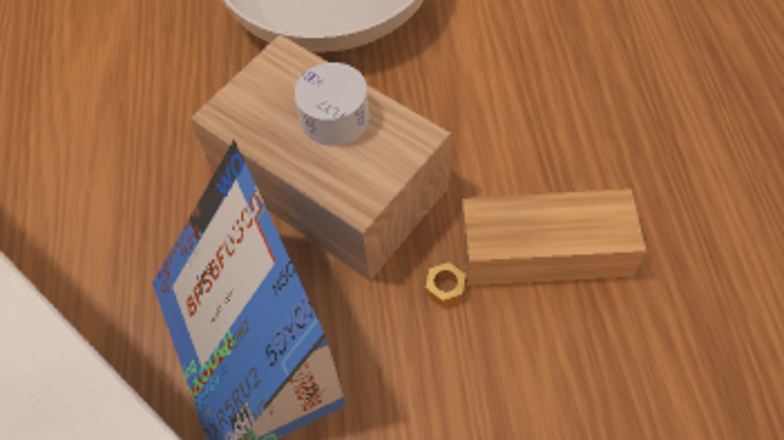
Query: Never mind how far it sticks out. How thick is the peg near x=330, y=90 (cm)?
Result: Approx. 2.5 centimetres
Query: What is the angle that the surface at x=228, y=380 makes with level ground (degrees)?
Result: Approx. 53 deg
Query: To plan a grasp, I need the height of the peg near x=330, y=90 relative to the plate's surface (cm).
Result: Approx. 1.5 centimetres
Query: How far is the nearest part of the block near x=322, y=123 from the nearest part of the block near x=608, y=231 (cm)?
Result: Approx. 1.3 centimetres
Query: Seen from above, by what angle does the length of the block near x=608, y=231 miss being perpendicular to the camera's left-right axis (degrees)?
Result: Approx. 88 deg
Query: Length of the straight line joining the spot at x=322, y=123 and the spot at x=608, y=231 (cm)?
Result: Approx. 10.3 centimetres
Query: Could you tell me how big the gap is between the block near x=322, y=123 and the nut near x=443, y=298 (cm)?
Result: Approx. 1.6 centimetres
